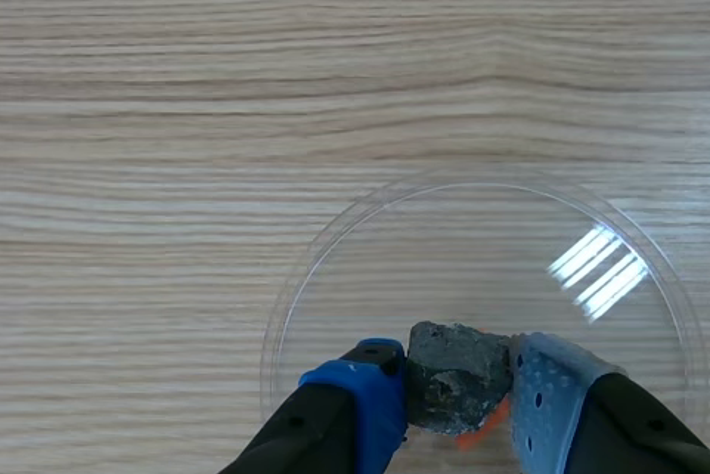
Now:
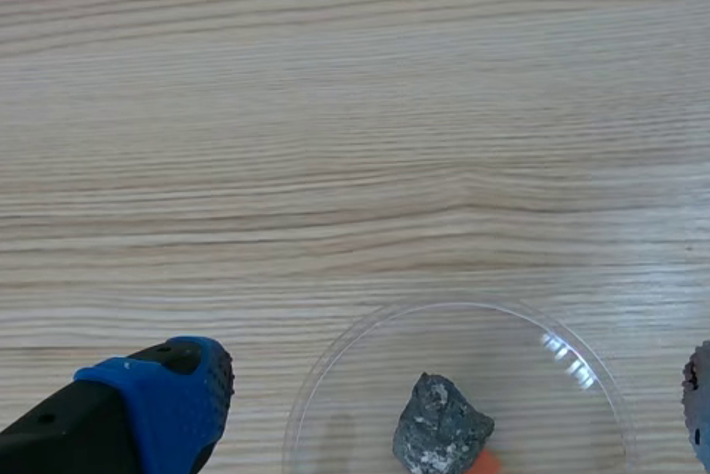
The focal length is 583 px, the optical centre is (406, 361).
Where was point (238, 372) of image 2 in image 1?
[199, 280]
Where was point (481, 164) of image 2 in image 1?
[517, 24]
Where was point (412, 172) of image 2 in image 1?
[427, 30]
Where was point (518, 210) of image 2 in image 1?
[561, 86]
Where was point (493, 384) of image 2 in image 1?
[517, 307]
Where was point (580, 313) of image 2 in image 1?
[632, 223]
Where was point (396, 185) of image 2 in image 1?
[405, 47]
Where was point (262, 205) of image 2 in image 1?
[233, 68]
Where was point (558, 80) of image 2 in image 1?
out of view
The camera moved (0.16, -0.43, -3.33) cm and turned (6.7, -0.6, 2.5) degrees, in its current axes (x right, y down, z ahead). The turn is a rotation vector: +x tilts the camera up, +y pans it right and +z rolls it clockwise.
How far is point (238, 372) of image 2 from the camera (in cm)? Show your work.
Match in image 1: (199, 280)
Lens distortion: small
With the camera's turn undone = (199, 280) rotated by (-6.7, 0.6, -2.5) degrees = (206, 358)
Shift in x = 206 − 238 = -32 px
Pixels from centre = 206 − 406 = -200 px
Depth = (focal length × move right − pixels from centre × move ahead) ÷ shift = (583 × 0.16 − (-200) × (-3.33)) ÷ (-32) = (93.28 − 666) ÷ (-32) = -572.72 ÷ (-32) = 17.9 cm
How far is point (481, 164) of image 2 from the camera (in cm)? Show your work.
Match in image 1: (517, 24)
Lens distortion: small
With the camera's turn undone = (517, 24) rotated by (-6.7, 0.6, -2.5) degrees = (504, 105)
Shift in y = 105 − 164 = -59 px
Pixels from centre = 105 − 361 = -256 px
Depth = (focal length × move down − pixels from centre × move ahead) ÷ shift = (583 × (-0.43) − (-256) × (-3.33)) ÷ (-59) = (-250.69 − 852.48) ÷ (-59) = -1103.17 ÷ (-59) = 18.7 cm
